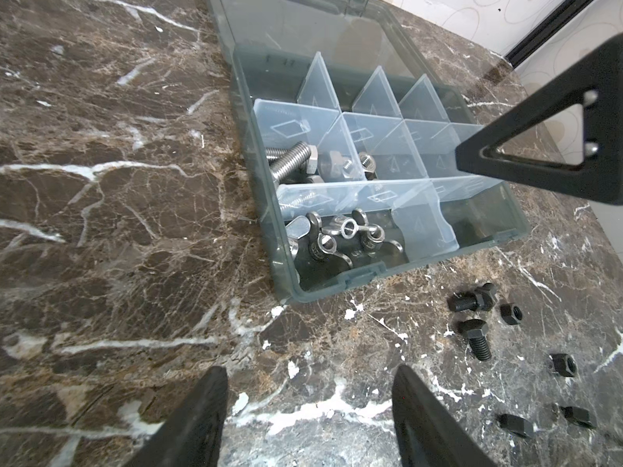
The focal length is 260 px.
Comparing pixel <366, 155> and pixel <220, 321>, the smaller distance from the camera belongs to pixel <220, 321>.
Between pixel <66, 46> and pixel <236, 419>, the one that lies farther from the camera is pixel <66, 46>.
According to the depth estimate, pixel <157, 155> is 200 mm from the camera.
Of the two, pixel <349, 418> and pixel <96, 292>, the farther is pixel <349, 418>.
